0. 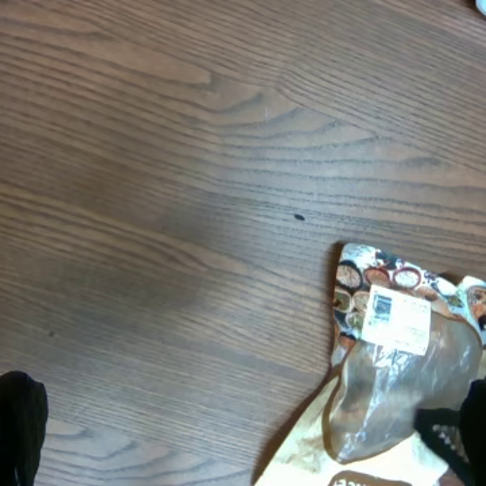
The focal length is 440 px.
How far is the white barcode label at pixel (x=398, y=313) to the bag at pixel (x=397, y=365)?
1.6 inches

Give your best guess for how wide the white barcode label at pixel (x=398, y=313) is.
2.2 inches

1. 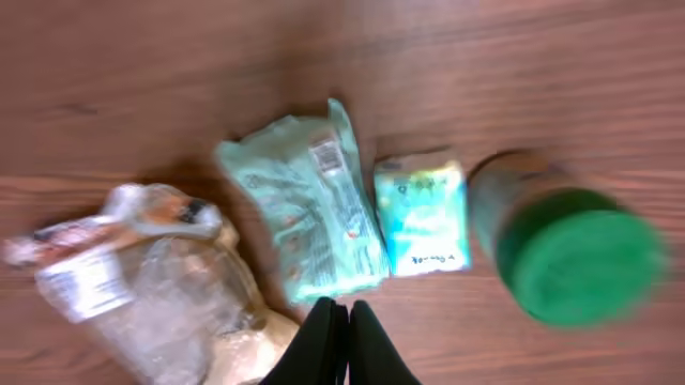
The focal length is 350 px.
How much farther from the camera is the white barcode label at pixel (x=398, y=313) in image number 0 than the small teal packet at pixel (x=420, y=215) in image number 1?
5.4 inches

